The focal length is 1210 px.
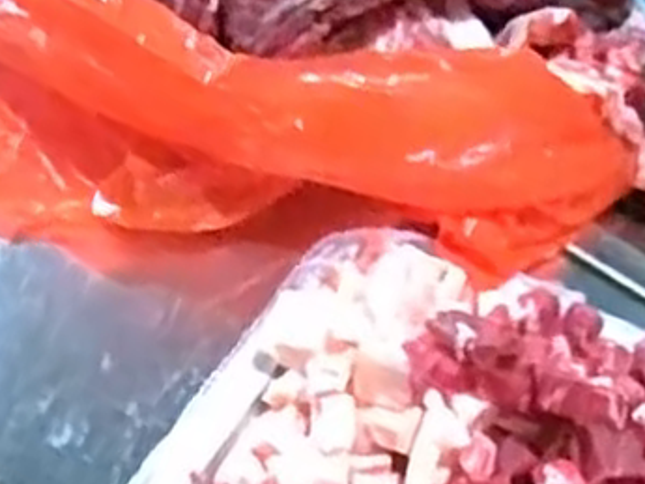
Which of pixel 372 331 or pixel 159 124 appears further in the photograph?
pixel 159 124

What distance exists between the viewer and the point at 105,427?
1.479ft

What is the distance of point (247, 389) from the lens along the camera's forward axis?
44.3 cm

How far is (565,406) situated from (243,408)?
11.5 cm

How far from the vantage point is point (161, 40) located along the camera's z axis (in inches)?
17.91

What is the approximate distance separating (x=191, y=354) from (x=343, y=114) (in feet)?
0.362

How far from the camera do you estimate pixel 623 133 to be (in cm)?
50.4

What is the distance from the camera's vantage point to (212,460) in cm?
42.9

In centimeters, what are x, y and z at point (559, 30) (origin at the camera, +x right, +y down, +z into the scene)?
(10.5, -9.4, 53.3)

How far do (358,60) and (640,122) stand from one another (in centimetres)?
13.8

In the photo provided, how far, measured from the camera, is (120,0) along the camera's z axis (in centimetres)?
45.7

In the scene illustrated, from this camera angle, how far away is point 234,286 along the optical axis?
497mm

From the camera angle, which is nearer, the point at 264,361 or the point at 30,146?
the point at 264,361

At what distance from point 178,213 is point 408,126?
0.105 m

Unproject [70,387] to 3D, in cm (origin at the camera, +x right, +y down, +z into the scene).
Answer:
(-9.5, 5.5, 45.7)

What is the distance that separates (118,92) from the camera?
0.475m

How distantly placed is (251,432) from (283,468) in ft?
0.063

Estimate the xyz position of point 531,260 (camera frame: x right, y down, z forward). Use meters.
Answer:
(0.085, 0.007, 0.496)

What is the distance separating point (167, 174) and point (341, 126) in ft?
0.279

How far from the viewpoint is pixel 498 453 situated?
1.371ft
